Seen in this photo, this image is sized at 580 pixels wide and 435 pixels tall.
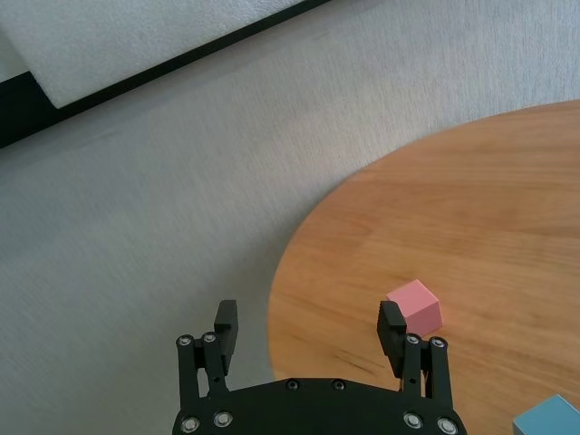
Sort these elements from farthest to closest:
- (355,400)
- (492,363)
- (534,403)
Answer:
(492,363), (534,403), (355,400)

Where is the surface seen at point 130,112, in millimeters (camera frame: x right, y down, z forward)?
(-188, -131, 427)

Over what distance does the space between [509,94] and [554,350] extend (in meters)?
0.524

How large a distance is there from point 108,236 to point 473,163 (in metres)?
0.492

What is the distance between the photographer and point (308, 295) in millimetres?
373

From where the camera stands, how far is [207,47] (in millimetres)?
401

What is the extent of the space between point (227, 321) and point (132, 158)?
354 mm

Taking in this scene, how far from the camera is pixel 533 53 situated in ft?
1.947

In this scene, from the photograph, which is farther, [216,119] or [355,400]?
[216,119]

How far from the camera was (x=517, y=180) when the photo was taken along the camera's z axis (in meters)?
0.401

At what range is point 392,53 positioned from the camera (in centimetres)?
51.1

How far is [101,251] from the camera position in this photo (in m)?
0.479

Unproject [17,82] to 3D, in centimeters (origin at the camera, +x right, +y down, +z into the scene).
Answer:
(-27.5, -14.3, 36.1)

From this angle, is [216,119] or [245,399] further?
[216,119]

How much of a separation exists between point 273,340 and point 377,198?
0.241m

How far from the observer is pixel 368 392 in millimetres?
105

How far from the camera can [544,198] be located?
1.190 feet

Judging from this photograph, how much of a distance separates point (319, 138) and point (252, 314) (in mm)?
310

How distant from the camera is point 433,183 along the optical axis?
45.7 centimetres

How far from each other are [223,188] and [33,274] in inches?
10.67

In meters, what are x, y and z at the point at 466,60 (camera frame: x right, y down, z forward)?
(0.285, -0.254, 0.556)

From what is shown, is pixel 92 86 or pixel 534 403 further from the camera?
pixel 92 86

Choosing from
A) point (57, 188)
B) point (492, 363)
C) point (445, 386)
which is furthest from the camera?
point (57, 188)
